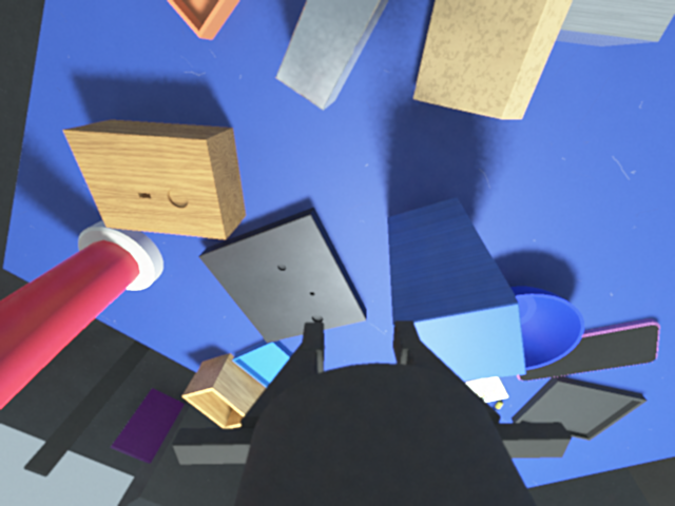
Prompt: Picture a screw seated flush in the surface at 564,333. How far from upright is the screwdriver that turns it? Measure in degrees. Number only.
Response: 68

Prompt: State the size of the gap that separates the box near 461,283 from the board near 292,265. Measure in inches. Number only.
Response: 2.4

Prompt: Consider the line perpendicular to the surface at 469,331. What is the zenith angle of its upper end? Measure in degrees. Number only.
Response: 0

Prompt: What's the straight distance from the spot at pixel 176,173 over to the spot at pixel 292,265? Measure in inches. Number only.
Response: 5.4

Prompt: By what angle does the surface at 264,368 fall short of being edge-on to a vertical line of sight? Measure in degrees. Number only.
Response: 90

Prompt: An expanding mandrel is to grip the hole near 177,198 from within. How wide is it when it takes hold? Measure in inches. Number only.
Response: 0.7

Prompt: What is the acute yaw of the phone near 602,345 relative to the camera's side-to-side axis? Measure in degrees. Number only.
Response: 26

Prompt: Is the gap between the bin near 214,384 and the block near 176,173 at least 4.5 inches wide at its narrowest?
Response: Yes.

